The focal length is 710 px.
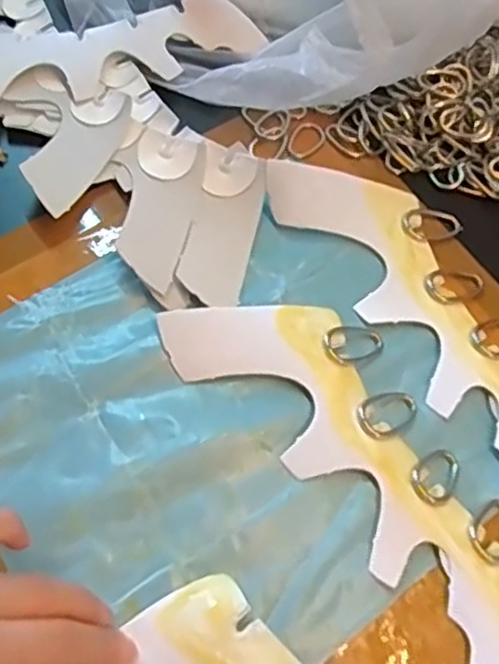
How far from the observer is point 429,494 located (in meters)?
0.361

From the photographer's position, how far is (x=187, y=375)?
14.52 inches

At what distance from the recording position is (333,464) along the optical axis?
361 millimetres

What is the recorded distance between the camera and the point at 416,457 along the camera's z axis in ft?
1.206

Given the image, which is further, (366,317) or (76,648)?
(366,317)

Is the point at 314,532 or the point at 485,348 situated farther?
the point at 485,348

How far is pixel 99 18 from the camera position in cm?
42.8

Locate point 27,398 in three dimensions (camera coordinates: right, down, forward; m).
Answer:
(-0.110, 0.032, 0.353)

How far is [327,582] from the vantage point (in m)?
0.347

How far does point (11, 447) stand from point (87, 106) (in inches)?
7.89

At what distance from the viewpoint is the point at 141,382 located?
365mm

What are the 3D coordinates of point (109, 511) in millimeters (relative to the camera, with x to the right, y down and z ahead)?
(-65, 80, 342)

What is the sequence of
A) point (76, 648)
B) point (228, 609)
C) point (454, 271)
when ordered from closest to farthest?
1. point (76, 648)
2. point (228, 609)
3. point (454, 271)

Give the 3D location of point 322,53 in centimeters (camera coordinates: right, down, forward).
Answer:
(4.3, -16.1, 39.3)

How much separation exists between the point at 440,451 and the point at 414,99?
0.206 metres

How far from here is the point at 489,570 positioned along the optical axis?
0.352m

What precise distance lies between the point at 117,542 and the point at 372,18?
0.991 feet

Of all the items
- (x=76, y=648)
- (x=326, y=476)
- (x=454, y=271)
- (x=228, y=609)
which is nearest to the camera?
(x=76, y=648)

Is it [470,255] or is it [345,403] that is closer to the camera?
[345,403]

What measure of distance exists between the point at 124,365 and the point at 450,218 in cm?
20.7

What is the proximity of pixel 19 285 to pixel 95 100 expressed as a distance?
4.89 inches

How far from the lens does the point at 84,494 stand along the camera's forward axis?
342 millimetres

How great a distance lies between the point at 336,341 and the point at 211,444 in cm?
8.3
